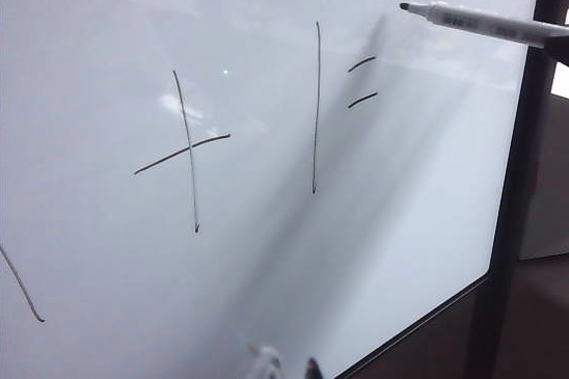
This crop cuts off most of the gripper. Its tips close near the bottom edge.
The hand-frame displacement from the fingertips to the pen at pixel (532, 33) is one hundred thirty-two millimetres to the right, nineteen millimetres up and two hundred fifty millimetres forward.
